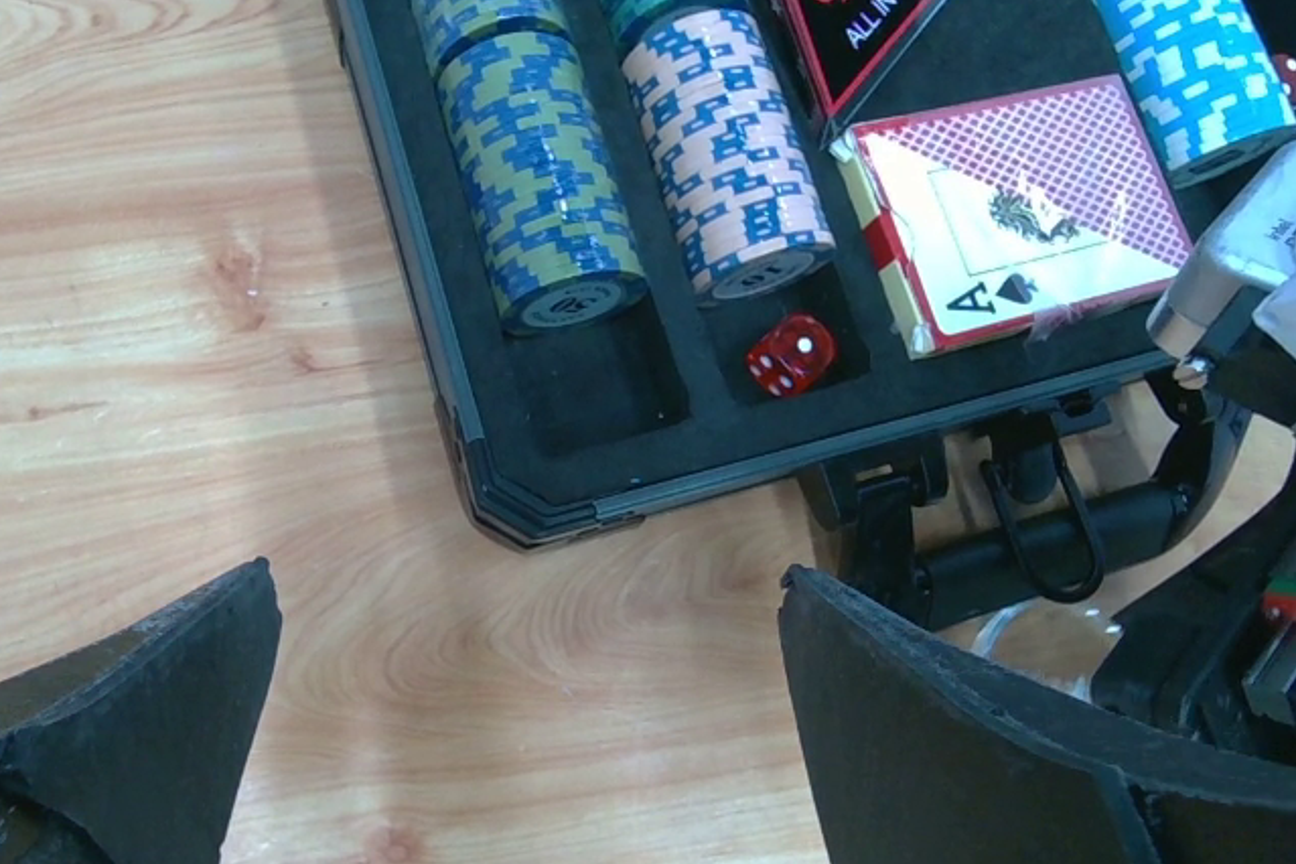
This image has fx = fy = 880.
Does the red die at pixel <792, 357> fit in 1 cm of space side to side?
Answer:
no
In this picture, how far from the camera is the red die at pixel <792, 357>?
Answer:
roughly 23.3 cm
